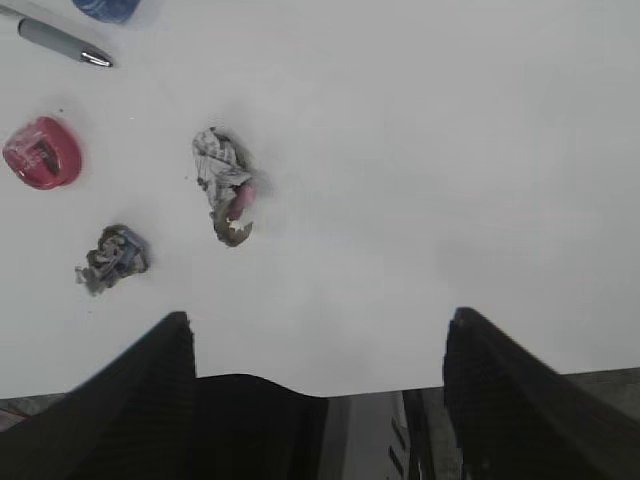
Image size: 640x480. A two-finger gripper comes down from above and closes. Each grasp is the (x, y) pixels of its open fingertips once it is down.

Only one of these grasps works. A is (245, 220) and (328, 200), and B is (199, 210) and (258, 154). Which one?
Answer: B

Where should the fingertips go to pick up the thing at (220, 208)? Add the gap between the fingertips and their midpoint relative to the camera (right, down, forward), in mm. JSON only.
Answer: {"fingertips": [[194, 206], [264, 156]], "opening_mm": 54, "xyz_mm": [-56, -24, 295]}

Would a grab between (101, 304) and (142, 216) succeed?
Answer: Yes

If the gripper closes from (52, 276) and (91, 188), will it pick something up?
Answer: No

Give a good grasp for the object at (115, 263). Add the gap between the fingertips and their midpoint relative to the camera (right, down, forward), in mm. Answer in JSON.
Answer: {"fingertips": [[85, 304], [150, 215]], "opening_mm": 79, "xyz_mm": [-131, 26, 316]}

